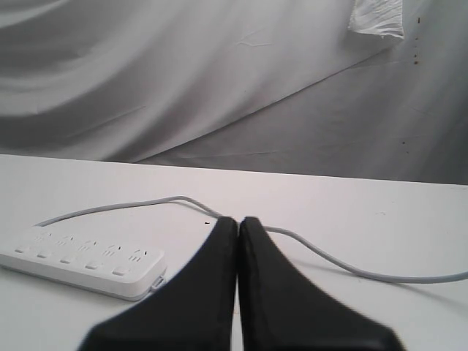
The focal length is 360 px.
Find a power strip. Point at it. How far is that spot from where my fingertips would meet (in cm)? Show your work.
Where the fingertips would meet: at (238, 262), depth: about 12.0 cm
Power strip: at (119, 270), depth: about 43.3 cm
Forward = object depth - fingertip depth = 43.3 - 12.0 = 31.3 cm
Right of the fingertips: about -13.7 cm
Down from the fingertips: about 9.7 cm
Distance = sqrt(forward^2 + right^2 + down^2) = sqrt(31.3^2 + (-13.7)^2 + 9.7^2) = 35.5 cm
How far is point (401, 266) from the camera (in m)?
0.443
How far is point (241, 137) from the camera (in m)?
1.249
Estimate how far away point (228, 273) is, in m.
0.082
